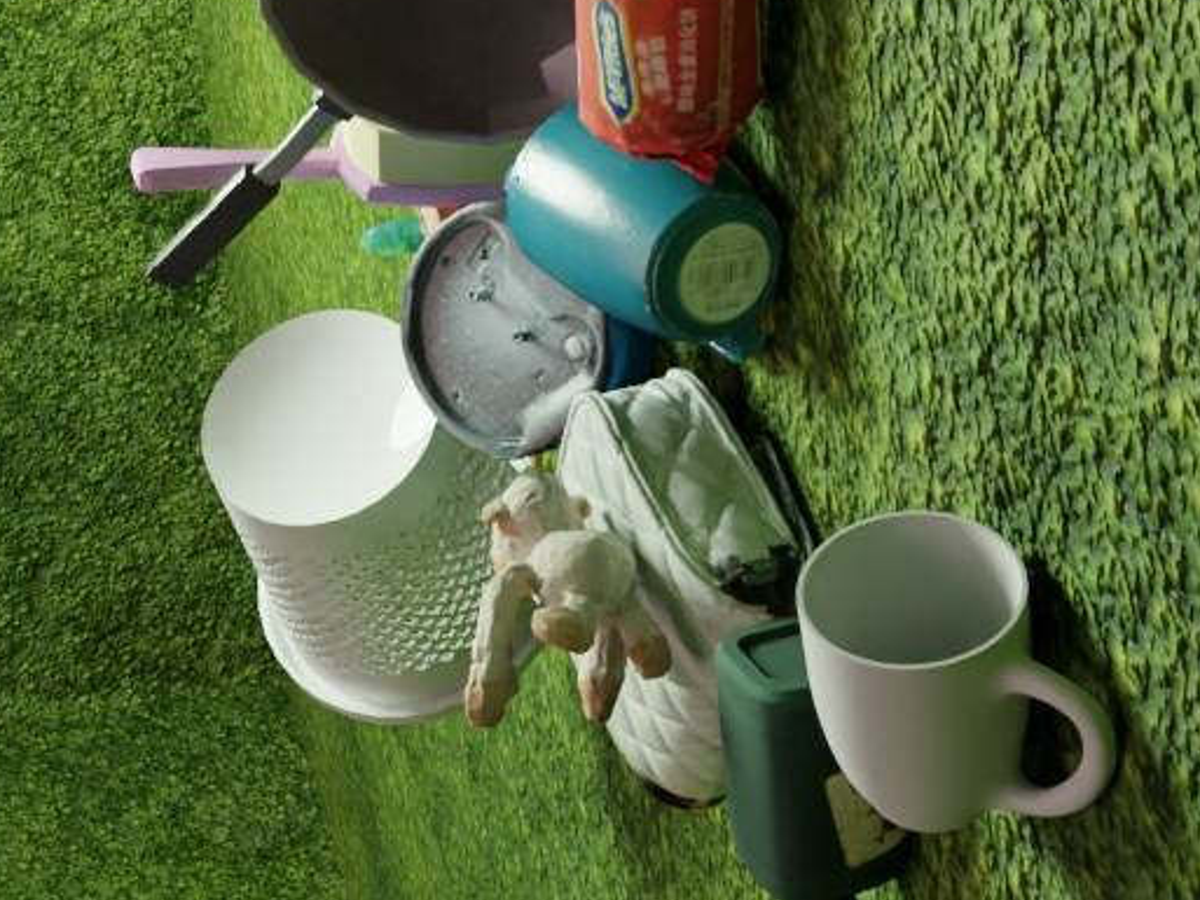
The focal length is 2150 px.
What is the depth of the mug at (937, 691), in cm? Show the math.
Opposite edges: (935, 511), (935, 833)
Physical size: about 10.2 cm
Size in the image = 833 - 511 = 322 px
Depth = focal length * physical size / size in the image = 2150 * 10.2 / 322 = 68.1 cm
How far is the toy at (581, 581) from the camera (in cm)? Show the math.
Opposite edges: (527, 468), (599, 724)
Physical size: about 11.0 cm
Size in the image = sqrt((599 - 527)^2 + (724 - 468)^2) = 266 px
Depth = focal length * physical size / size in the image = 2150 * 11.0 / 266 = 88.9 cm
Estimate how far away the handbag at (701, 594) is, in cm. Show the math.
Opposite edges: (646, 383), (721, 799)
Physical size: about 18.8 cm
Size in the image = sqrt((721 - 646)^2 + (799 - 383)^2) = 423 px
Depth = focal length * physical size / size in the image = 2150 * 18.8 / 423 = 95.6 cm
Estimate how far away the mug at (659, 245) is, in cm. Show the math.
Opposite edges: (506, 176), (775, 285)
Physical size: about 11.9 cm
Size in the image = sqrt((775 - 506)^2 + (285 - 176)^2) = 290 px
Depth = focal length * physical size / size in the image = 2150 * 11.9 / 290 = 88.2 cm
